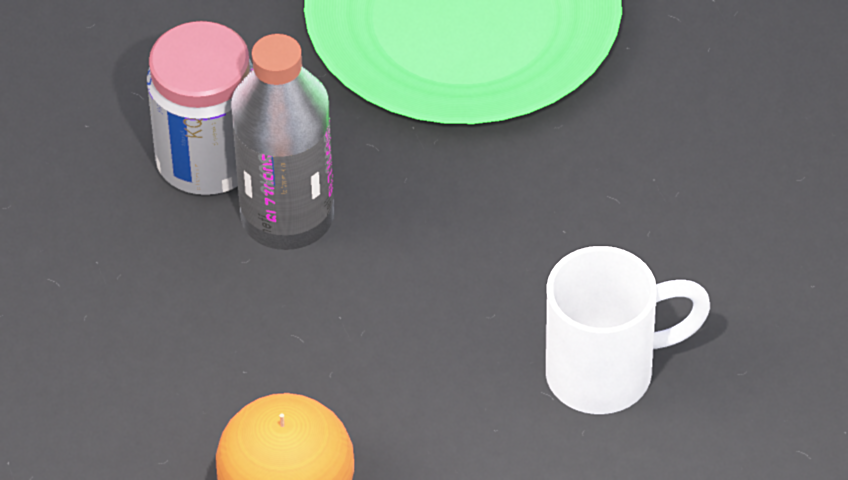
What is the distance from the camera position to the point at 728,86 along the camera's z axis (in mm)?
2497

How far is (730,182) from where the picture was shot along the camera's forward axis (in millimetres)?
2446

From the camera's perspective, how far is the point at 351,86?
97.54 inches

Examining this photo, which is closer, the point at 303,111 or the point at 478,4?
the point at 303,111

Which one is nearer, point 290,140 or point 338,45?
point 290,140

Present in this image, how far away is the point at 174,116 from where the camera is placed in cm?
238.2

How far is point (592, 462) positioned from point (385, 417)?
0.132m

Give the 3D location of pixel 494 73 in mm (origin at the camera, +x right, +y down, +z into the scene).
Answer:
(47, -110, 2501)

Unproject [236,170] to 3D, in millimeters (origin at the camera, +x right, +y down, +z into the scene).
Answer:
(-121, -45, 2429)

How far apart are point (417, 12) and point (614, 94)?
148 millimetres

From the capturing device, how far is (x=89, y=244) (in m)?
2.421

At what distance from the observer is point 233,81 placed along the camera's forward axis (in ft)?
7.779

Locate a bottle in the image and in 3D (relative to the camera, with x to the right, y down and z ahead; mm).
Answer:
(282, 148), at (-88, -57, 2337)

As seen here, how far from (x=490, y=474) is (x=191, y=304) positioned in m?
0.230

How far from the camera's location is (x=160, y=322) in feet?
7.812

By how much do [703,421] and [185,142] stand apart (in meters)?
0.374

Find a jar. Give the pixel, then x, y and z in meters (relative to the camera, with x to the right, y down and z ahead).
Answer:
(196,105), at (-0.143, -0.085, 2.372)

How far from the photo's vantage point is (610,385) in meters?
2.310
